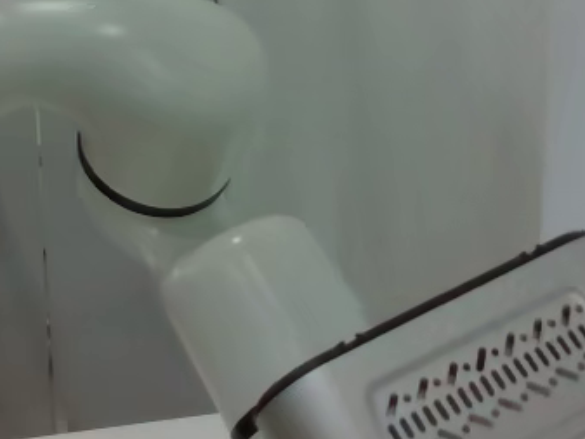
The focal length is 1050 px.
Judging from the image, how far is the surface at <323, 226> from the surface at <275, 191>?
1. 0.19 meters
2. 0.10 meters
3. 0.71 meters
4. 0.37 meters
-> 1
Which object has the greater depth, the surface at <275, 191> or the surface at <471, 243>?
1. the surface at <275, 191>
2. the surface at <471, 243>
-> 1
Which is farther out, the surface at <334, 101> or the surface at <479, 33>?
1. the surface at <334, 101>
2. the surface at <479, 33>
-> 1
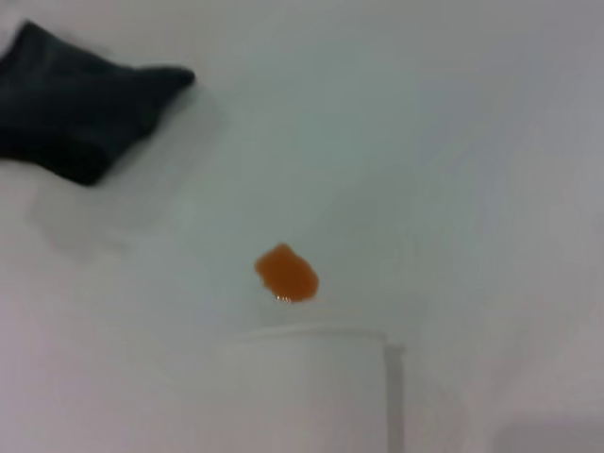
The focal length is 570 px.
Judging from the image, how far is the surface at <311, 259> from the surface at <454, 52>?
1. 0.12 meters
2. 0.17 meters
-> 2
Which object has the greater depth, the surface at <10, 293> or the surface at <454, 52>?
1. the surface at <10, 293>
2. the surface at <454, 52>
-> 2
